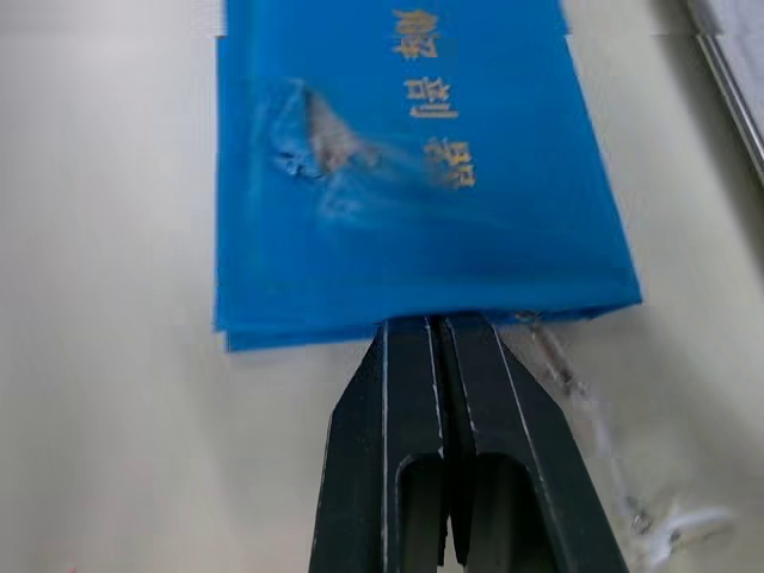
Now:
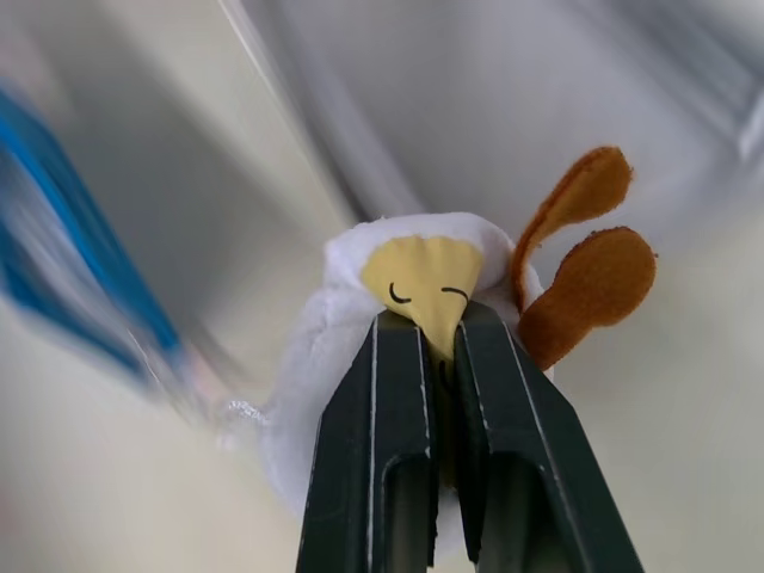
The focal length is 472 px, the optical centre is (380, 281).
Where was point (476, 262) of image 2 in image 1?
moved
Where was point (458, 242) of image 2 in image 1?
moved
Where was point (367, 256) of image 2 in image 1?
moved
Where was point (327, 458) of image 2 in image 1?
on the gripper
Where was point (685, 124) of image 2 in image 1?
out of view
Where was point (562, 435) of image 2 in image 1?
on the gripper
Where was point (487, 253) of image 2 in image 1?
moved
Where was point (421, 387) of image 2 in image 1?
on the gripper
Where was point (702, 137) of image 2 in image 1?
out of view
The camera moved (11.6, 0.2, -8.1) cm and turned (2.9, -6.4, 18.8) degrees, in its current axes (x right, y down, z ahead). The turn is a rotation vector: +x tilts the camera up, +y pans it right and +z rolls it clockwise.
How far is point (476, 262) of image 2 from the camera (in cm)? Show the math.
Same point in image 1: it moved, so can't triangulate
Estimated depth ~ 8.3 cm
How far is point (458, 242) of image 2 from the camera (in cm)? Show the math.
Same point in image 1: it moved, so can't triangulate
Estimated depth ~ 8.5 cm
